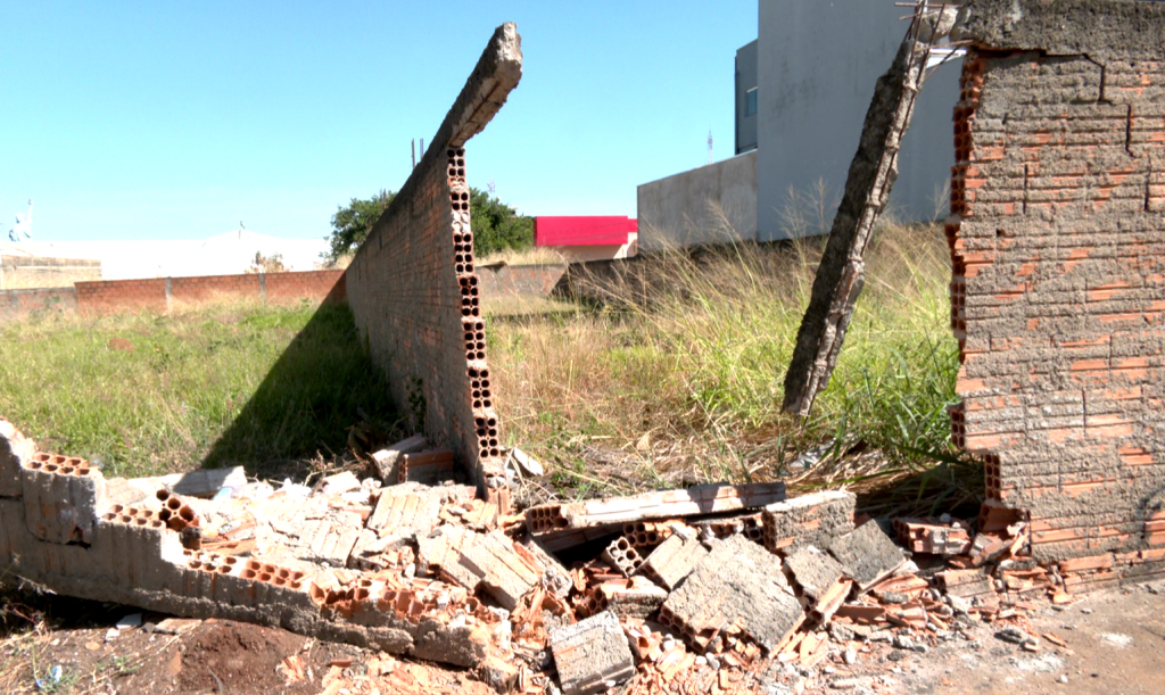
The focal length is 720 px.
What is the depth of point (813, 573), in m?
3.50
